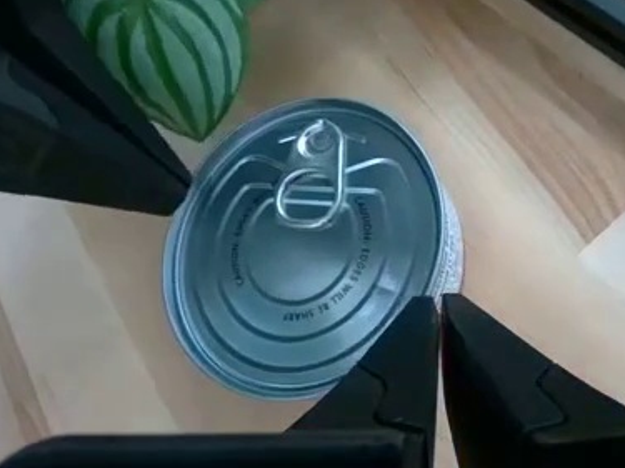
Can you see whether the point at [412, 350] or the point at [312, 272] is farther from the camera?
the point at [312, 272]
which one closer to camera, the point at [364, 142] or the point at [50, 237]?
the point at [364, 142]
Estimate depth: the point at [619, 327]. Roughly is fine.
136 millimetres
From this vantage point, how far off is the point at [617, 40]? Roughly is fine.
152 millimetres
